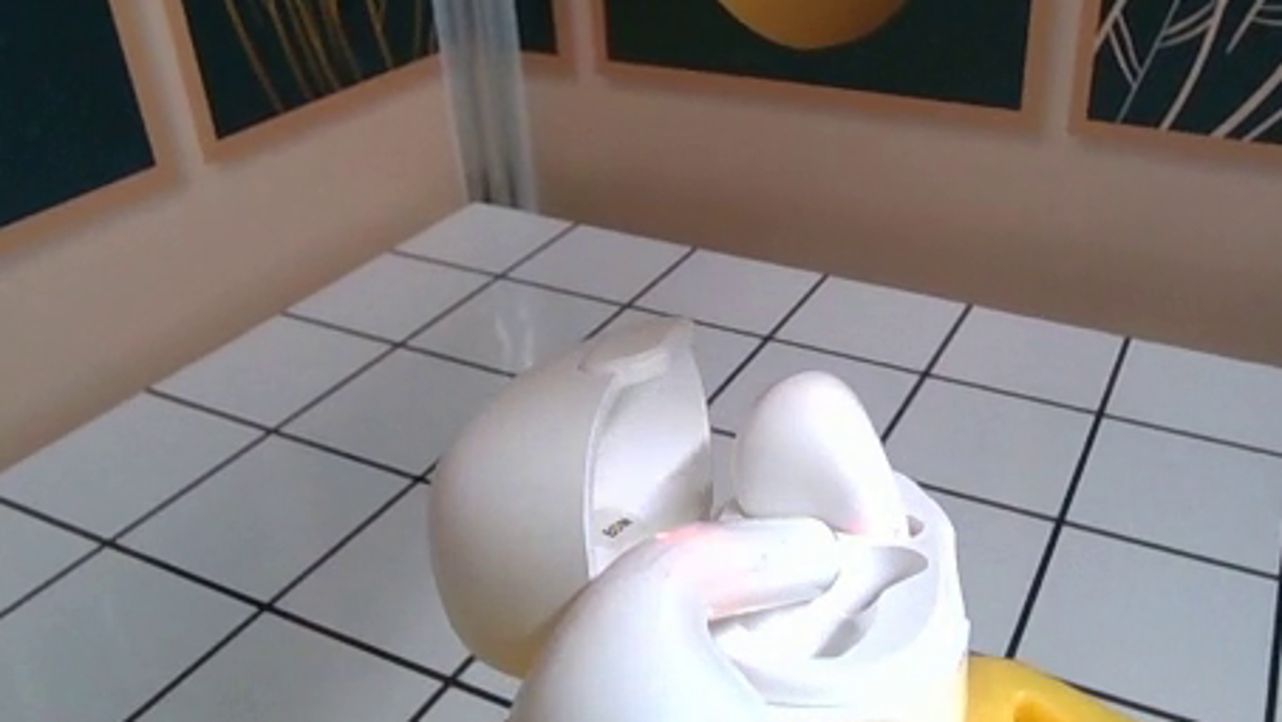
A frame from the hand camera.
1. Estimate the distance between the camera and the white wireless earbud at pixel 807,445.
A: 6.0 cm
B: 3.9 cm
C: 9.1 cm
C
